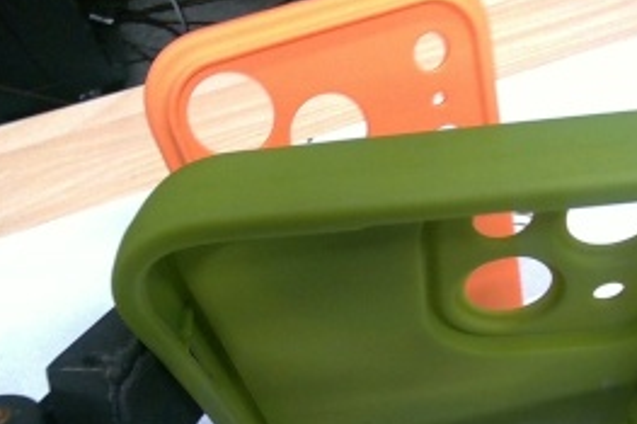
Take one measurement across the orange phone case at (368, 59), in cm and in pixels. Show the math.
Actual span ≈ 6.9 cm
Edges: (146, 92), (489, 42)
Span in the image = √((489 − 146)² + (92 − 42)²) = 347 px
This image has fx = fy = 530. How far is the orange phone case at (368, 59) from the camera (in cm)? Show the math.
Depth = focal length × actual span / span in the image = 530 × 6.9 / 347 = 10.5 cm
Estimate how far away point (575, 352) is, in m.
0.08
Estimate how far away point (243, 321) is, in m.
0.07
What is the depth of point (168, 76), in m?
0.10
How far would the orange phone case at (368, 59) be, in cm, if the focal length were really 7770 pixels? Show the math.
Depth = focal length × actual span / span in the image = 7770 × 6.9 / 347 = 154.5 cm
